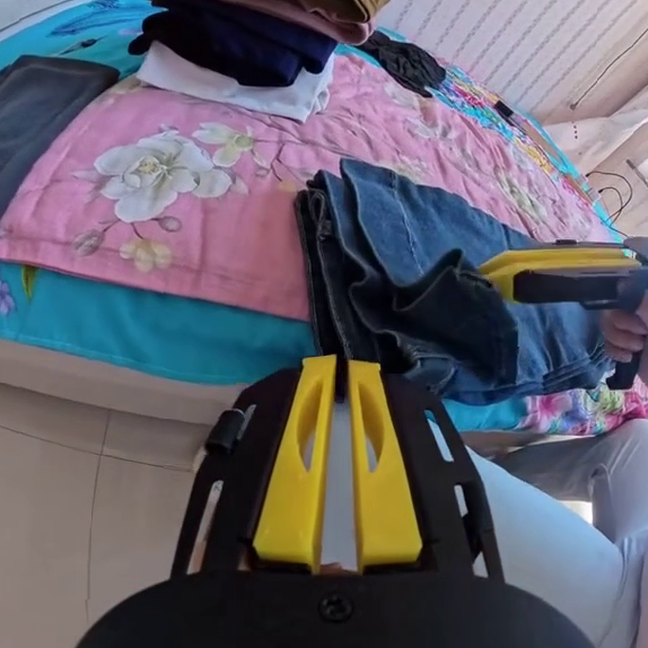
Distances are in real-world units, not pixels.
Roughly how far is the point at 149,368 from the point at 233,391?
78 millimetres

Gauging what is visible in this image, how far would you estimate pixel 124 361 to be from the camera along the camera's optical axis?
246 mm

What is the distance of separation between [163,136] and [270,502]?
34.7 centimetres

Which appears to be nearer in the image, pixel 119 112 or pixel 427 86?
pixel 119 112

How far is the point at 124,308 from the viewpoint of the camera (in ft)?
0.764

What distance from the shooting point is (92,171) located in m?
0.231

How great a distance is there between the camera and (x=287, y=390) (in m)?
0.101

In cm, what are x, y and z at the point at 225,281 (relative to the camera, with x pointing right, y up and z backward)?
(-7.9, 3.5, -25.0)

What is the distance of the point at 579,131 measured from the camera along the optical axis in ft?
4.566

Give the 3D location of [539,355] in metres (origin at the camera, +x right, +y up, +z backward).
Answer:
(0.251, -0.032, -0.320)

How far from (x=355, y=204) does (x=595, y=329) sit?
1.284 feet

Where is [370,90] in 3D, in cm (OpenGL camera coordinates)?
(8.3, 46.5, -53.8)

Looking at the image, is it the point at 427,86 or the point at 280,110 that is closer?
the point at 280,110

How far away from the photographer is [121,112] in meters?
0.273

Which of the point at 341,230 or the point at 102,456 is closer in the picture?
the point at 341,230

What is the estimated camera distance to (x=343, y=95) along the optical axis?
472 millimetres

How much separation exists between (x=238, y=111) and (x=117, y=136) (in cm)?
14.6

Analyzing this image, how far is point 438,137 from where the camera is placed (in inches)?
21.93

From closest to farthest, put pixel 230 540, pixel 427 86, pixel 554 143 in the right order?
pixel 230 540, pixel 427 86, pixel 554 143

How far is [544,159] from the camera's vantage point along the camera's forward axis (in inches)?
39.01

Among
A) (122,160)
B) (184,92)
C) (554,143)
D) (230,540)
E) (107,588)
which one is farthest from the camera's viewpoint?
(554,143)

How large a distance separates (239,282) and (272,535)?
0.713 ft

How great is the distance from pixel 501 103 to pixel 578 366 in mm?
1345
